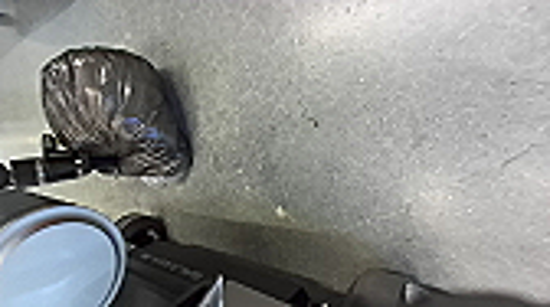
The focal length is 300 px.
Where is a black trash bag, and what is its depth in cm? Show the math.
Location: (112, 115)
Opposite edges: (47, 112), (178, 112)
Span in pixels = 178 - 47 = 131 px
True span: about 25.0 cm
Distance from the camera = focal length * true span / span in pixels = 300 * 25.0 / 131 = 57.3 cm
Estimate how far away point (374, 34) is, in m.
0.40
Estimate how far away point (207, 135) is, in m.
0.60
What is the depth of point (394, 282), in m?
0.36
